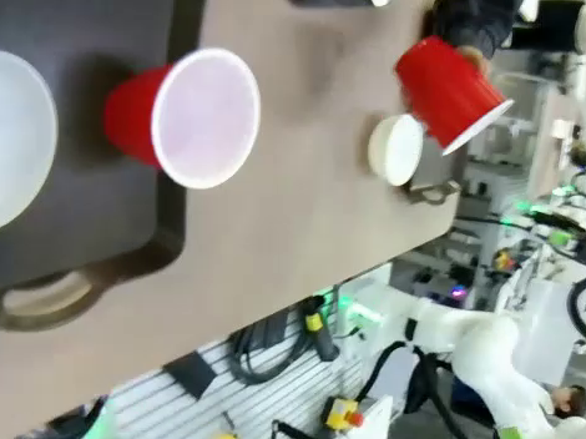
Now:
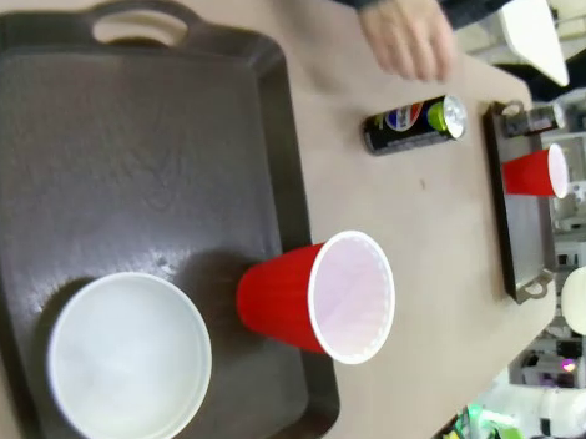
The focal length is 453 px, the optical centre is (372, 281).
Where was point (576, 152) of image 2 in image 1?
[526, 93]
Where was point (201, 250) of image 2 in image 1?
[80, 51]
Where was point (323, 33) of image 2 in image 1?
out of view
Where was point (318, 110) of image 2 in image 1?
out of view
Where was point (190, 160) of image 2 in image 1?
out of view
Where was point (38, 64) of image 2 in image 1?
out of view
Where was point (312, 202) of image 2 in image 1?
[210, 32]
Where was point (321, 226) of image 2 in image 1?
hidden
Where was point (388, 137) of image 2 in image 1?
out of view
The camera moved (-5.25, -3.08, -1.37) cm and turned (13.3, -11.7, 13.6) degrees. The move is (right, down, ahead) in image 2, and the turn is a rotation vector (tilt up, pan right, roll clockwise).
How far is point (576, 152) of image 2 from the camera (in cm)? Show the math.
In image 1: (526, 93)
Lens distortion: too large to triangulate
Depth ≈ 372.2 cm
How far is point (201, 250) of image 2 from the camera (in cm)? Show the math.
In image 1: (80, 51)
Lens distortion: too large to triangulate
Depth ≈ 34.8 cm
